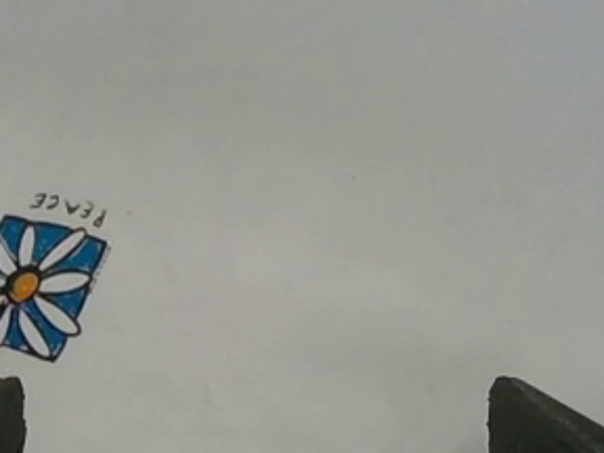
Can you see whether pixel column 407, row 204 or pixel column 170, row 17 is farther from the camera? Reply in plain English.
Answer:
Looking at pixel column 407, row 204 and pixel column 170, row 17, the one further back is pixel column 170, row 17.
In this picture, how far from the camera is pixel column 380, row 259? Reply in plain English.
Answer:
The picture puts pixel column 380, row 259 at a depth of 0.368 m.
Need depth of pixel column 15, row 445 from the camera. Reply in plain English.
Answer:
Pixel column 15, row 445 appears at a camera distance of 0.140 m.
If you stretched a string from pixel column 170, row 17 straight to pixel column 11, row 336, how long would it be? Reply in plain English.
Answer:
From pixel column 170, row 17 to pixel column 11, row 336 it is 0.195 m.
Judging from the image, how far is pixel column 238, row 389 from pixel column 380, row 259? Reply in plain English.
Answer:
The straight-line distance between pixel column 238, row 389 and pixel column 380, row 259 is 0.086 m.
